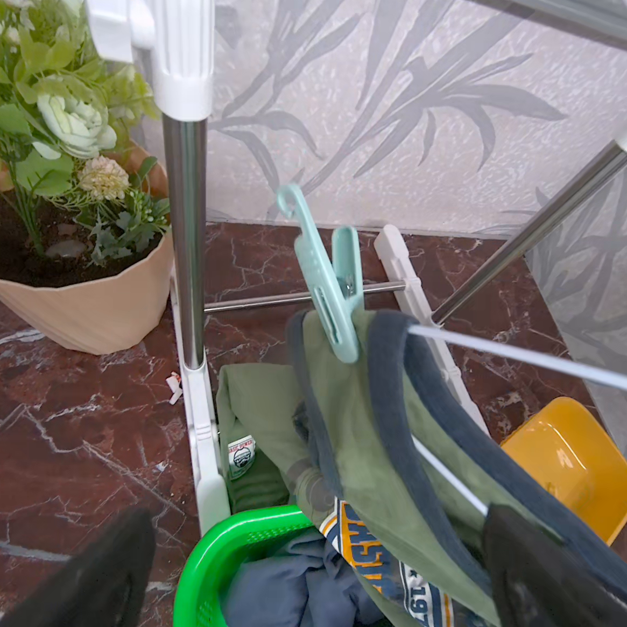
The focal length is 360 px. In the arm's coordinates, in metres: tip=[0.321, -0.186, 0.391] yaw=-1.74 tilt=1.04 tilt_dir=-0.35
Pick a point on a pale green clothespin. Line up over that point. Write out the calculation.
Pale green clothespin: at (336, 283)
Spot straight below the gripper: (225, 547)
Gap right in the image ≈ 0.013 m
Gap up in the image ≈ 0.089 m
Image right, in the arm's axes = (cos(yaw), sin(yaw)) = (cos(-1.74), sin(-1.74)) = (-0.168, -0.986)
Image up, in the arm's axes = (-sin(yaw), cos(yaw)) = (0.986, -0.168)
Move = gap right · image right + gap up · image up = 0.013 · (-0.168, -0.986) + 0.089 · (0.986, -0.168) = (0.086, -0.028) m
Target = tip + move = (0.321, -0.186) + (0.086, -0.028) = (0.407, -0.214) m
Distance to move = √(0.086² + (-0.028)²) = 0.090 m
Lined up before moving (within 0.02 m)? 0.090 ≥ 0.02, so no
